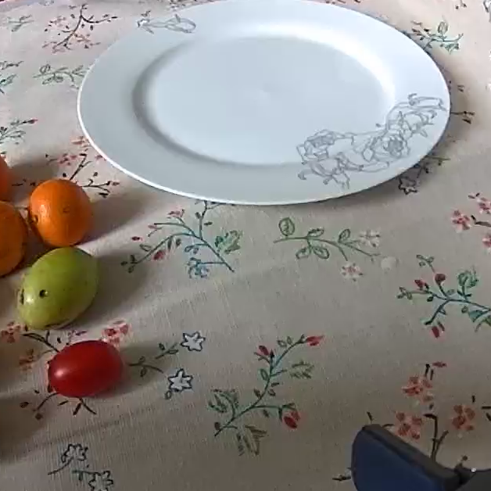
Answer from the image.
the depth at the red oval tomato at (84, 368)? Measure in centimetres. 20.3 centimetres or so.
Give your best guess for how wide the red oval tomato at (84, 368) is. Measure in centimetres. 2.7 centimetres
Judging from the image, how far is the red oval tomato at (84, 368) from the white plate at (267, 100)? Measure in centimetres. Somewhere around 18.6 centimetres.
